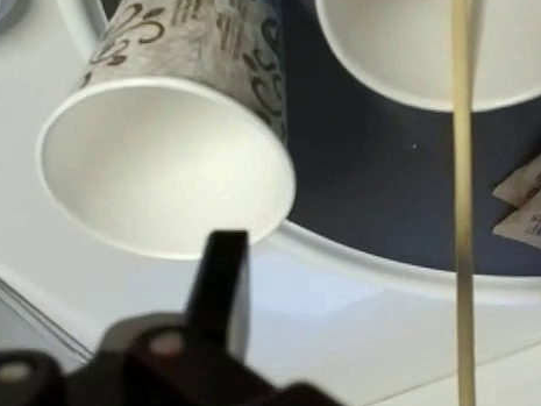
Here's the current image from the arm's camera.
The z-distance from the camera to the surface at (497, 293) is 50.6 centimetres.
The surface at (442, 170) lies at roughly 44.2 centimetres from the camera.
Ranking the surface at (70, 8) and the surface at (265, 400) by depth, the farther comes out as the surface at (70, 8).
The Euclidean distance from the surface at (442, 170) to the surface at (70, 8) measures 20.1 centimetres.
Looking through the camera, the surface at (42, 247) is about 55.6 centimetres away.
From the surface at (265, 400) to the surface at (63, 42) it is 35.5 centimetres.
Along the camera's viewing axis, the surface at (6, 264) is 57.2 centimetres out.
